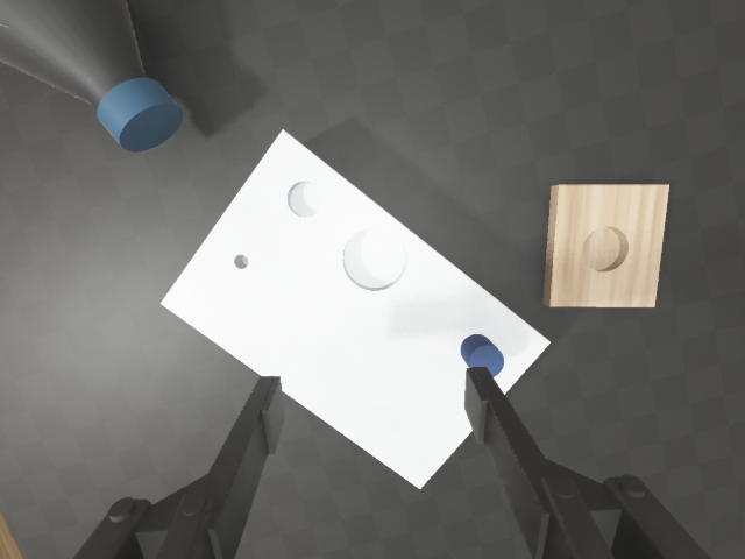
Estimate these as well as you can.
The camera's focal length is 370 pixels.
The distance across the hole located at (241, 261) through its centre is 0.7 centimetres.
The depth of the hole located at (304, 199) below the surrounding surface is 0.8 centimetres.
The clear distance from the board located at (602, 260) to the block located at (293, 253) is 1.5 centimetres.
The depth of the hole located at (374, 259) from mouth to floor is 0.9 centimetres.
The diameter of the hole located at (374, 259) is 3.0 centimetres.
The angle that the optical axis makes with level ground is 81°.
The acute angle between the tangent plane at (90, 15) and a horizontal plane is 51°.
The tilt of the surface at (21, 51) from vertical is 44°.
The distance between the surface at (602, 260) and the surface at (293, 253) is 16.5 centimetres.
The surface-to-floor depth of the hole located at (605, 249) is 0.7 centimetres.
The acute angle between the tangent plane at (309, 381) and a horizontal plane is 0°.
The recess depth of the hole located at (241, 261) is 1.1 centimetres.
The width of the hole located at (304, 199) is 1.6 centimetres.
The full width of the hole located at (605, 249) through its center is 2.4 centimetres.
